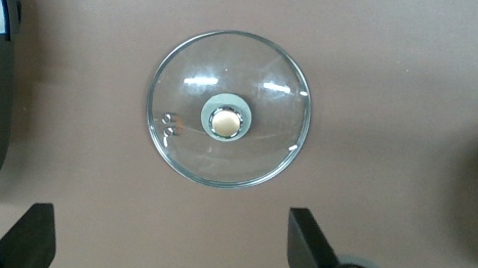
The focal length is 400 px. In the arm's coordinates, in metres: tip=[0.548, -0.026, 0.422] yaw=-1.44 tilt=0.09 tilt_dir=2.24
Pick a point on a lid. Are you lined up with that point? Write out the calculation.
Lid: pixel (229, 104)
Going straight down, the gripper lands at: (212, 82)
Offset right in the picture ≈ 0.024 m
Offset up in the picture ≈ -0.026 m
Picture right, in the arm's axes = (cos(yaw), sin(yaw)) = (cos(-1.44), sin(-1.44)) = (0.130, -0.991)
Picture up, in the arm's axes = (-sin(yaw), cos(yaw)) = (0.991, 0.130)
Move = offset right × picture right + offset up × picture up = 0.024 × (0.130, -0.991) + (-0.026) × (0.991, 0.130) = (-0.023, -0.027) m
Goal = tip + move = (0.548, -0.026) + (-0.023, -0.027) = (0.525, -0.053) m
Distance to move = √((-0.023)² + (-0.027)²) = 0.035 m
Lined up (within 0.02 m)? 0.035 ≥ 0.02, so no
